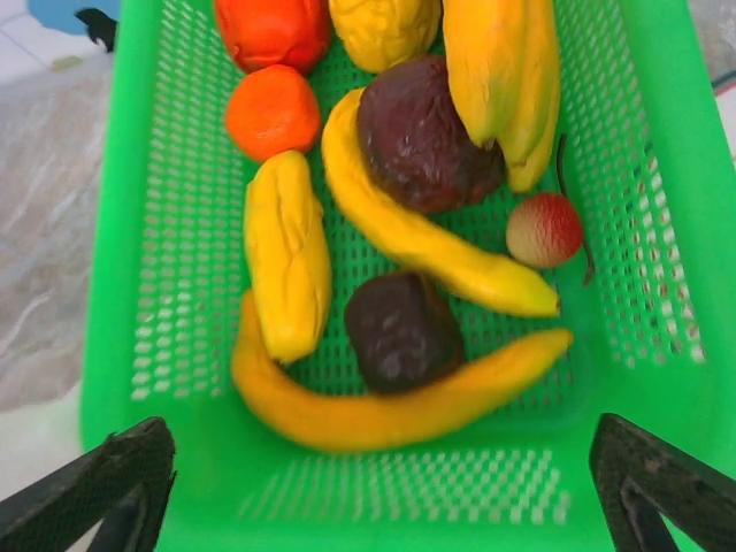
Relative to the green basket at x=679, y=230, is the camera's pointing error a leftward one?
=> yes
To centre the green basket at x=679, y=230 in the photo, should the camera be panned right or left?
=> right
